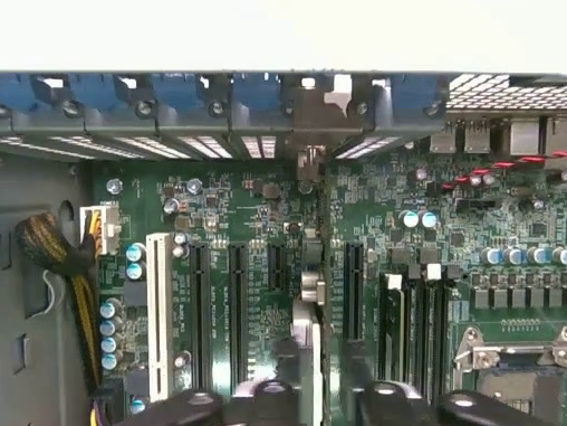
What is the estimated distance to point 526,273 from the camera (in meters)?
0.239

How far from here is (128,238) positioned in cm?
23.3

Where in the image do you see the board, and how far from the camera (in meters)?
[472,205], 0.225 meters

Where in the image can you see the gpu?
(315, 329)

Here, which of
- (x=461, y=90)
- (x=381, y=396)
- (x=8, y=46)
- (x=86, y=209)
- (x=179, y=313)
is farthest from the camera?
(x=179, y=313)

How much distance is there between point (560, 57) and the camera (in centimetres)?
8.6

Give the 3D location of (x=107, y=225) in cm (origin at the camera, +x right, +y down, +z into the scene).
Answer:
(-8.5, 0.6, 21.4)

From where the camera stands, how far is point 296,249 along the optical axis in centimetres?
23.6

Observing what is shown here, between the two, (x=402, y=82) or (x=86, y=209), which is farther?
(x=86, y=209)

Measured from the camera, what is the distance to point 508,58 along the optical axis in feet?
0.279

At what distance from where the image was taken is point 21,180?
0.177 m

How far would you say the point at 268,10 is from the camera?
83 mm

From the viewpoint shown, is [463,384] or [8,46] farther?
[463,384]

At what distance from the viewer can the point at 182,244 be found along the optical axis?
230 mm

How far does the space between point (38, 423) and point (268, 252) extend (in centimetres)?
12.9

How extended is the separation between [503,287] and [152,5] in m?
0.229

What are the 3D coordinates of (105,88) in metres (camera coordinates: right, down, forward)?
(-0.045, -0.031, 0.111)

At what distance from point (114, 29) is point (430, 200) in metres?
0.192

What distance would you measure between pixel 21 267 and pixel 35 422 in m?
0.068
